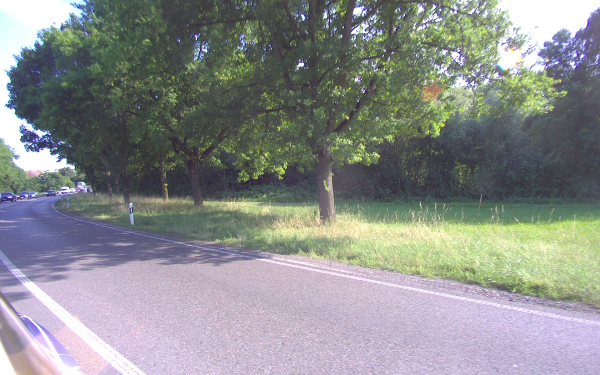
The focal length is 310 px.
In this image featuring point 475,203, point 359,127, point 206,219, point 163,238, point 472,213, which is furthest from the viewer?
point 475,203

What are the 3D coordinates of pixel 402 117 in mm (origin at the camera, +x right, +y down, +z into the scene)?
(5484, -3456, 15985)

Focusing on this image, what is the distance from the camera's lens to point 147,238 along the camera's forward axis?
10037 millimetres

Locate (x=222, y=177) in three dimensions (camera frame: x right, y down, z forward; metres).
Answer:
(-9.40, -1.20, 40.45)

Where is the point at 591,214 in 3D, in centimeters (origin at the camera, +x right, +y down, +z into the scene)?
(1566, 146, 1650)

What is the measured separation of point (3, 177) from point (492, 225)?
95935 millimetres

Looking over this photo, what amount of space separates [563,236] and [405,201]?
15.5 m

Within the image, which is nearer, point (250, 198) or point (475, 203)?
point (475, 203)

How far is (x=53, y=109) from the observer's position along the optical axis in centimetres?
1751

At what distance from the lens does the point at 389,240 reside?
9085 millimetres

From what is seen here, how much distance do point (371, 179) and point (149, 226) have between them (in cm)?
2259

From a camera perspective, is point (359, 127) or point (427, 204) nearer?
point (359, 127)

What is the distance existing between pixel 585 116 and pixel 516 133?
5.51 metres

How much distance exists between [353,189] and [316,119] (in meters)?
22.1

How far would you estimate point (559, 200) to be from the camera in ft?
73.4

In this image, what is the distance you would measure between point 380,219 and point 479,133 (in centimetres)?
1641

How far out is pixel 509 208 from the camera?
20.4 meters

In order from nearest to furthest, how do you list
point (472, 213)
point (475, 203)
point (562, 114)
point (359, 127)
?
point (359, 127) < point (472, 213) < point (475, 203) < point (562, 114)

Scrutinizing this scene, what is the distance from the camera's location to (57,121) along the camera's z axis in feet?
59.7

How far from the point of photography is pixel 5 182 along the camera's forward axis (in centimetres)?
7921

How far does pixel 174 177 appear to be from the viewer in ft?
152

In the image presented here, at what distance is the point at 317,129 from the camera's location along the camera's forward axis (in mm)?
9676

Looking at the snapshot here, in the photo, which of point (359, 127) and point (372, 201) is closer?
point (359, 127)
